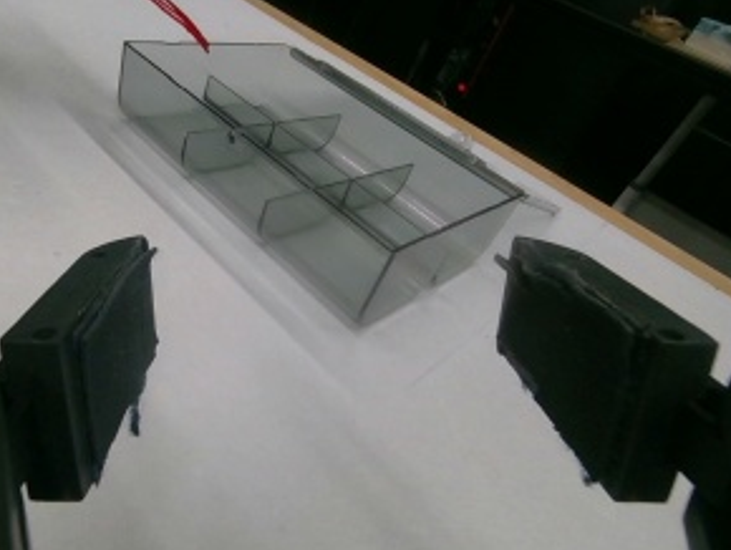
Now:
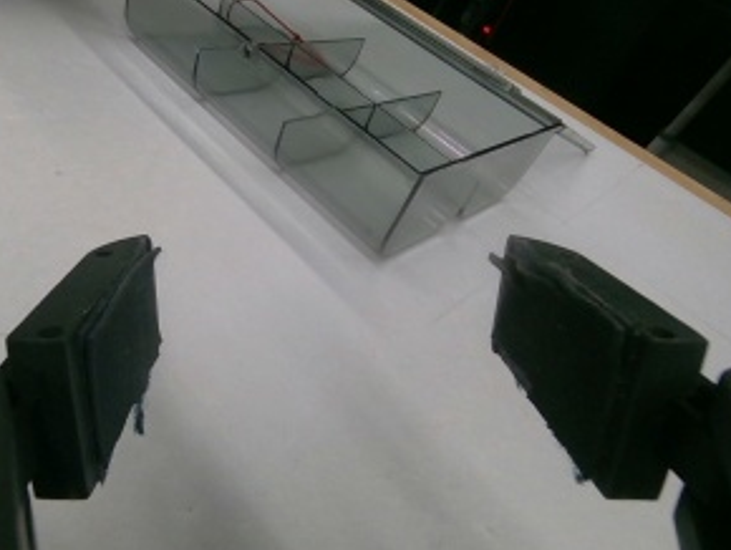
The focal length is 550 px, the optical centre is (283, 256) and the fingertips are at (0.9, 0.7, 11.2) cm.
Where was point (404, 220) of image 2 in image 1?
[381, 289]
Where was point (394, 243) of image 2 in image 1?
[372, 311]
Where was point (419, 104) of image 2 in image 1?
[393, 176]
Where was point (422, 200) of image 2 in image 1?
[396, 271]
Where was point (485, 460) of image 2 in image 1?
[461, 522]
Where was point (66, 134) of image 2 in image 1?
[63, 216]
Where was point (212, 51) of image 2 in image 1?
[199, 134]
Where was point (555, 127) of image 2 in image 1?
[519, 197]
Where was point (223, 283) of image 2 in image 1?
[210, 355]
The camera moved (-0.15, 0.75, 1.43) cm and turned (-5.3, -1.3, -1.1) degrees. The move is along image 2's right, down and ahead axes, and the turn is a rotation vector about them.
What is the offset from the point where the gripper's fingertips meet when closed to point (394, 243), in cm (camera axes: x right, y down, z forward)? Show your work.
In image 1: (372, 311)
Lens distortion: small
Without the rotation = (372, 311) rotated by (5.3, 1.3, 1.1) degrees = (384, 262)
Parallax in y = 262 − 243 = 19 px
Pixels from centre = 262 − 256 = 6 px
Depth = (focal length × move down − pixels from centre × move ahead) ÷ parallax = (550 × 0.75 − 6 × 1.43) ÷ 19 = (412.5 − 8.58) ÷ 19 = 403.92 ÷ 19 = 21.3 cm
Right of the camera = (x − centre x) × depth ÷ focal length = (394 − 283) × 21.3 ÷ 550 = 4.3 cm
Down from the camera = (y − centre y) × depth ÷ focal length = (243 − 256) × 21.3 ÷ 550 = -0.5 cm
From the fingertips = (right, down, depth) − fingertips = (4.3, -0.5, 21.3) − (0.9, 0.7, 11.2) = (3.4, -1.2, 10.1) cm
Between the fingers? no
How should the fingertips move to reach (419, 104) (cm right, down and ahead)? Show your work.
In image 1: (393, 176)
Lens distortion: small
Without the rotation = (393, 176) rotated by (5.3, 1.3, 1.1) degrees = (410, 125)
Parallax in y = 125 − 104 = 21 px
Pixels from centre = 125 − 256 = -131 px
Depth = (focal length × move down − pixels from centre × move ahead) ÷ parallax = (550 × 0.75 − (-131) × 1.43) ÷ 21 = (412.5 − (-187.33)) ÷ 21 = 599.83 ÷ 21 = 28.6 cm
Right of the camera = (x − centre x) × depth ÷ focal length = (419 − 283) × 28.6 ÷ 550 = 7.1 cm
Down from the camera = (y − centre y) × depth ÷ focal length = (104 − 256) × 28.6 ÷ 550 = -7.9 cm
From the fingertips = (right, down, depth) − fingertips = (7.1, -7.9, 28.6) − (0.9, 0.7, 11.2) = (6.2, -8.6, 17.4) cm
Between the fingers? no
